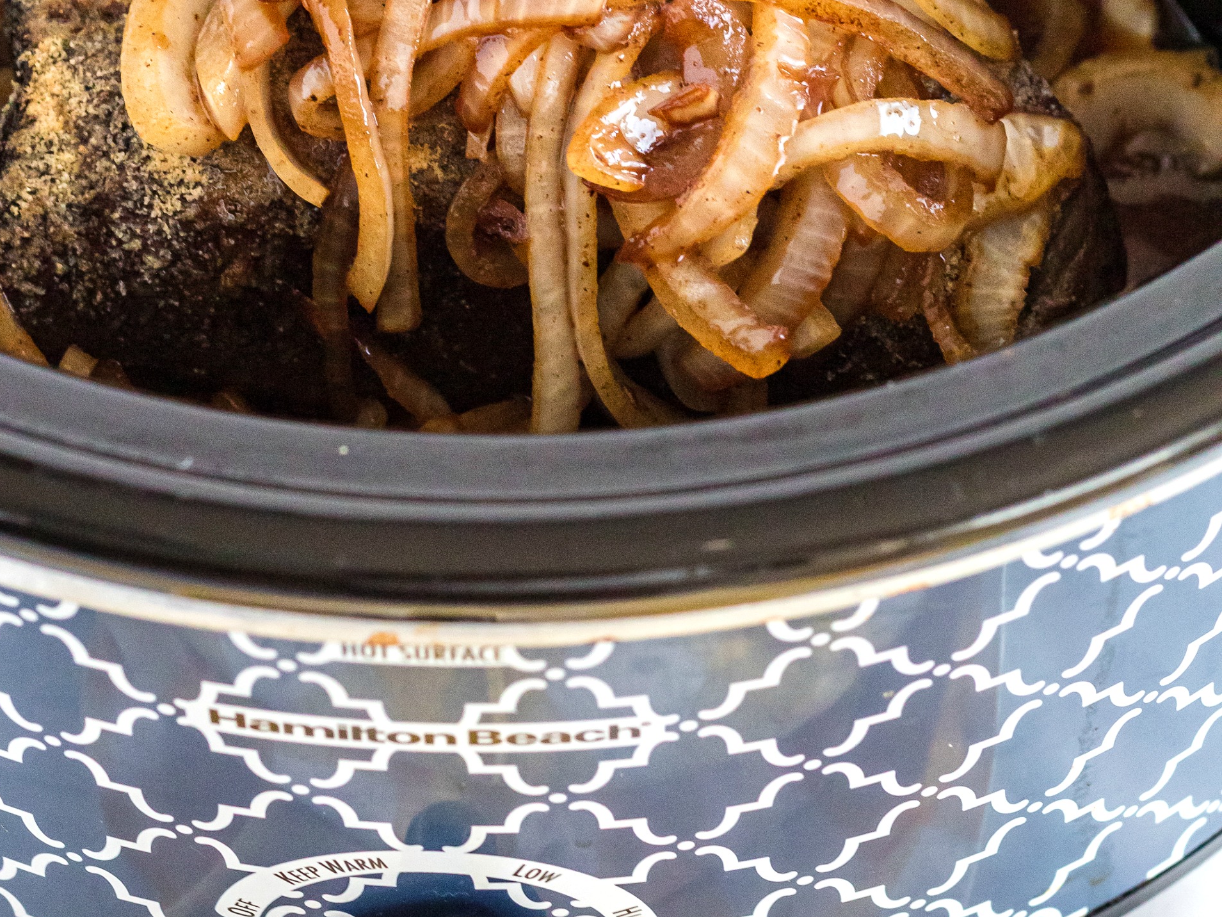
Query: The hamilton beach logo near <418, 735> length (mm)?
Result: around 80 mm
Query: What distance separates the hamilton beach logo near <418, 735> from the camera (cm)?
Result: About 50.7 cm.
